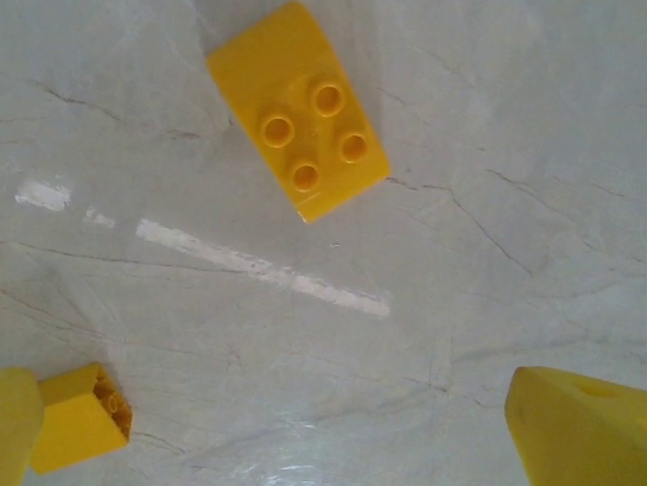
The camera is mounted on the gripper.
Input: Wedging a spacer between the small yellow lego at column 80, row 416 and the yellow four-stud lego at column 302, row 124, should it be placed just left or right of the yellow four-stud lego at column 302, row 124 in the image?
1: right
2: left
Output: 2
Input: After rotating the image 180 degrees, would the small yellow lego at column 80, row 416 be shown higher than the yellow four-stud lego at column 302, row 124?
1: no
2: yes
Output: 2
